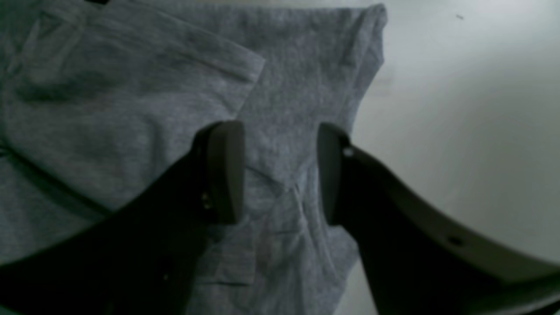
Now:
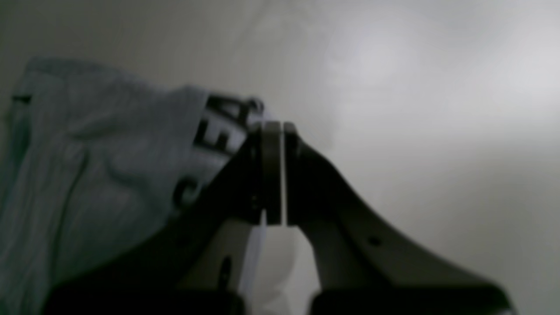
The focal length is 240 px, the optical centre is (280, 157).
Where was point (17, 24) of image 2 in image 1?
out of view
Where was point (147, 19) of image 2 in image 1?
out of view
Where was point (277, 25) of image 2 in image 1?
out of view
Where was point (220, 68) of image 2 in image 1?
out of view
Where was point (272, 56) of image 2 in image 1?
out of view
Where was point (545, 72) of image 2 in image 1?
out of view
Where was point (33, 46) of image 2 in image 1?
out of view
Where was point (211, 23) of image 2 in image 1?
out of view
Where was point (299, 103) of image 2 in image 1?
out of view
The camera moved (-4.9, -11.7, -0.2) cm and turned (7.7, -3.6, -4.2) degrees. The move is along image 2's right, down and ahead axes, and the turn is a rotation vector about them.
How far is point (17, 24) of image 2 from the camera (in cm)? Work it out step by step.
In image 1: out of view, so can't triangulate
Depth ~ 21.6 cm
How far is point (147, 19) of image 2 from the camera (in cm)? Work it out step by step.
In image 1: out of view, so can't triangulate
Depth ~ 21.7 cm
